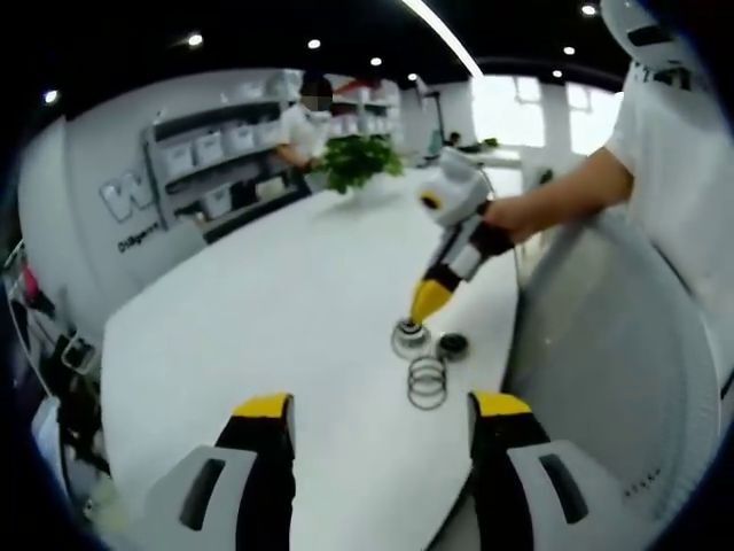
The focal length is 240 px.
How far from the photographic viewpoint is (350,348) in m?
0.323

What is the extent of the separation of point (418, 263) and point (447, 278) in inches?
10.15

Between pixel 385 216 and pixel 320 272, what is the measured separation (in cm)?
37.3

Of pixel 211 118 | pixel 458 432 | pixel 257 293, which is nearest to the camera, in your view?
pixel 458 432

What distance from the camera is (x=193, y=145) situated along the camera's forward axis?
1.397 metres

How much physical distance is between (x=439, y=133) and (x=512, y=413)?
228.8 centimetres

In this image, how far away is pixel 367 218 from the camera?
31.92 inches

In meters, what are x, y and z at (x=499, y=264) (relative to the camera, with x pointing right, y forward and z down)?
(0.248, 0.443, -0.037)

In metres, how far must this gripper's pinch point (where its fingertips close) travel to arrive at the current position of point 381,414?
0.142

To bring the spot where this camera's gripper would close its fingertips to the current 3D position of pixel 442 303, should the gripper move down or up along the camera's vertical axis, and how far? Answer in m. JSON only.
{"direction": "up", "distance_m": 0.038}

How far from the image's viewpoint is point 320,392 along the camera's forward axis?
266 millimetres

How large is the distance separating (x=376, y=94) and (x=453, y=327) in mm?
4375

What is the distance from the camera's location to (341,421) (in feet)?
0.753

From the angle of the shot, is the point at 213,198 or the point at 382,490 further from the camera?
the point at 213,198

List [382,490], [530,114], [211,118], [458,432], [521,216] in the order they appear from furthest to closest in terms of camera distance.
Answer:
1. [530,114]
2. [211,118]
3. [521,216]
4. [458,432]
5. [382,490]

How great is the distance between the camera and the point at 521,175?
4.405ft

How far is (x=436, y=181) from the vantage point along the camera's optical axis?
24.4 centimetres

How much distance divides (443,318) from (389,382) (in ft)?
0.427

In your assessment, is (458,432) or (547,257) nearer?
(458,432)

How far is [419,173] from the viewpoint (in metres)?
1.607

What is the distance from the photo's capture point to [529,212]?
237mm

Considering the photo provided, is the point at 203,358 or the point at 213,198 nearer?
the point at 203,358

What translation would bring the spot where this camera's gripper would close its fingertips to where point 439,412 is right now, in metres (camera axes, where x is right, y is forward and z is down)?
(0.064, 0.108, 0.076)

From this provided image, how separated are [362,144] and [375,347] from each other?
0.805 metres

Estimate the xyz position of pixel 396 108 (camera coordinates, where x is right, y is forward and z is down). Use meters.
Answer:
(0.396, 3.782, -3.326)

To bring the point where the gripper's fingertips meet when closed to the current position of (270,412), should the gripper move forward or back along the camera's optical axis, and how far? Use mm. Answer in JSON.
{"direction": "back", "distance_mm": 30}

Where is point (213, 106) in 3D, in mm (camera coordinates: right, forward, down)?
(-1431, 1368, -1567)
